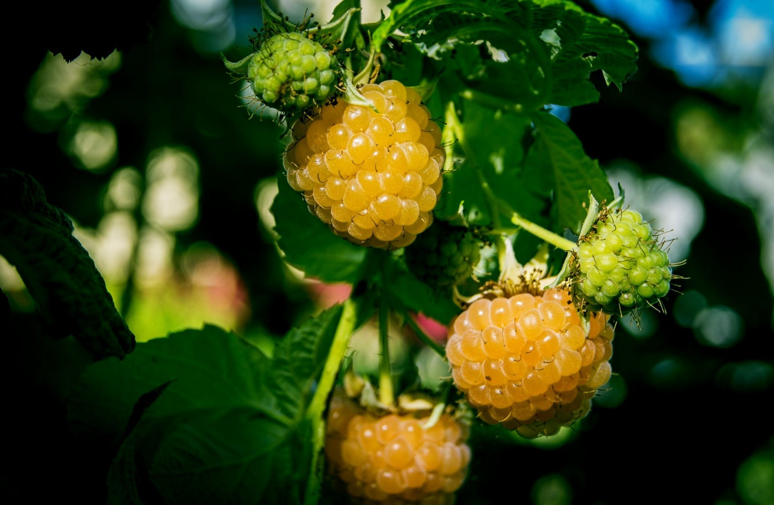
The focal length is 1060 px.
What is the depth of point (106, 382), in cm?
15.5
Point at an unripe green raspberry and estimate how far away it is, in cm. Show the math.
Location: (621, 264)
Endpoints: (620, 314), (624, 210)
Apparent size = √((624 − 620)² + (314 − 210)²) = 104 px
Physical size ≈ 1.3 cm
Depth = focal length × physical size / apparent size = 1060 × 1.3 / 104 = 13.2 cm
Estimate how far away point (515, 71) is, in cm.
15.1
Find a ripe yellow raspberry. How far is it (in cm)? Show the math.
Location: (370, 165)
Endpoints: (360, 88), (390, 249)
Apparent size = √((390 − 360)² + (249 − 88)²) = 164 px
Physical size ≈ 2.1 cm
Depth = focal length × physical size / apparent size = 1060 × 2.1 / 164 = 13.6 cm
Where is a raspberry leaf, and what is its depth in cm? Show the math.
Location: (207, 415)
Endpoints: (77, 431), (307, 399)
Apparent size = √((307 − 77)² + (431 − 399)²) = 232 px
Physical size ≈ 3.5 cm
Depth = focal length × physical size / apparent size = 1060 × 3.5 / 232 = 16.0 cm
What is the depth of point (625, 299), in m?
0.14
